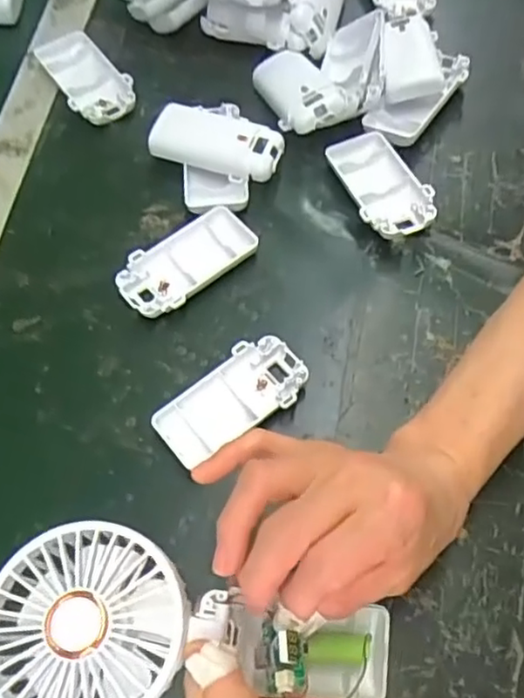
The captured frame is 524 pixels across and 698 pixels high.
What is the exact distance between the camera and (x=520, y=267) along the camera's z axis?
1.388 feet

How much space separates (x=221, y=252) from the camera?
441 millimetres

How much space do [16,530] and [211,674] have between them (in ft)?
0.59

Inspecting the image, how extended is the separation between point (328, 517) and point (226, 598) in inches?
2.70

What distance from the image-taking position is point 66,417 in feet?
1.31

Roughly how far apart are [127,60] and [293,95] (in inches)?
7.67

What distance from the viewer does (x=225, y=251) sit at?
1.444 feet

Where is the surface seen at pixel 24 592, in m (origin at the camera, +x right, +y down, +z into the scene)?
(-0.103, 0.107, 0.270)

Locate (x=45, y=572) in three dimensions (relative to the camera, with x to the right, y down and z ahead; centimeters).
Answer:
(-9.5, 9.9, 27.1)

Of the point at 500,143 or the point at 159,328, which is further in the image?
the point at 500,143

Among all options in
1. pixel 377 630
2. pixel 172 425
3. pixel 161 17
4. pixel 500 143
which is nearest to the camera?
pixel 377 630

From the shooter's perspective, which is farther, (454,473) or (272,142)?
(272,142)

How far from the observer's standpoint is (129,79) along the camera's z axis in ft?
1.75

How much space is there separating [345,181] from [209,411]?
0.20 meters

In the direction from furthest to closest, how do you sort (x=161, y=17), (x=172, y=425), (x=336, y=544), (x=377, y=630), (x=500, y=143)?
(x=161, y=17), (x=500, y=143), (x=172, y=425), (x=377, y=630), (x=336, y=544)

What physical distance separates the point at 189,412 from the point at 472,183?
268mm

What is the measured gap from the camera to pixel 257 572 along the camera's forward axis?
0.24 metres

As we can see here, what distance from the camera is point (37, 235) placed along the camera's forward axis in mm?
474

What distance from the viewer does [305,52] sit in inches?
20.59

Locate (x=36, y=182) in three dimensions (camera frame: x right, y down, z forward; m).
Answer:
(-0.170, -0.123, 0.497)

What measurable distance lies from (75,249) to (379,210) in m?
0.22

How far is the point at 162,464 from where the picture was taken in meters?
0.38
